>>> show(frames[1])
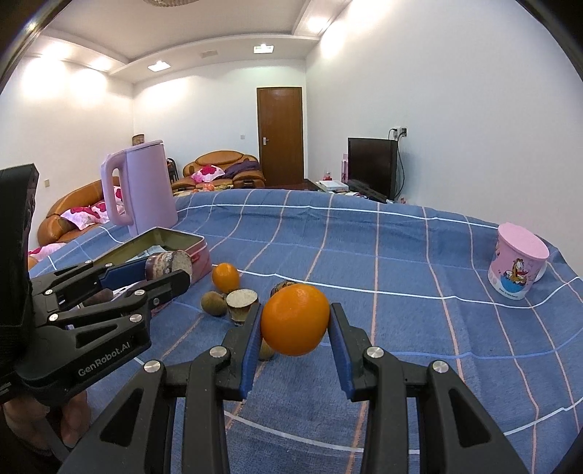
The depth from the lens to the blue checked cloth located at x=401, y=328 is 20 cm.
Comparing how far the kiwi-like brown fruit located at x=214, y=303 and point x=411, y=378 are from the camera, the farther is the kiwi-like brown fruit located at x=214, y=303.
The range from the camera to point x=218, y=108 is 344 cm.
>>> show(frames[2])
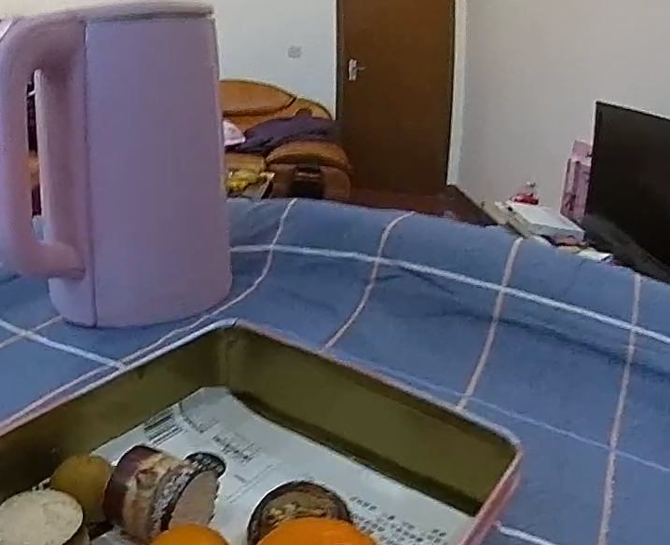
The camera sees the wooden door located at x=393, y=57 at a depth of 407 cm.
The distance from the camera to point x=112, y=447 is 22 cm.
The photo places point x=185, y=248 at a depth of 37 cm.
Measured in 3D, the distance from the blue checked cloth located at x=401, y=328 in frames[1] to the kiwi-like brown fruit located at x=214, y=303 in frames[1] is 19 cm.
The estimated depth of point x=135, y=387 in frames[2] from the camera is 22 cm.
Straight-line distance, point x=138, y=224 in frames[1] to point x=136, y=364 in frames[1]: 38 cm.
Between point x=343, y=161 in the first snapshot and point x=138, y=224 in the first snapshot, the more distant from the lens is point x=343, y=161 in the first snapshot.
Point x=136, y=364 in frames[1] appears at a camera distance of 15 cm.
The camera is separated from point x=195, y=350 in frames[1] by 18 cm.
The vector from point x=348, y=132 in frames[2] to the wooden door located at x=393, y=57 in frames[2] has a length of 69 cm.
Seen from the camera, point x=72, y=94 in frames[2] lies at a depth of 30 cm.
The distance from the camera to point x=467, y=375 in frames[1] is 13 cm.
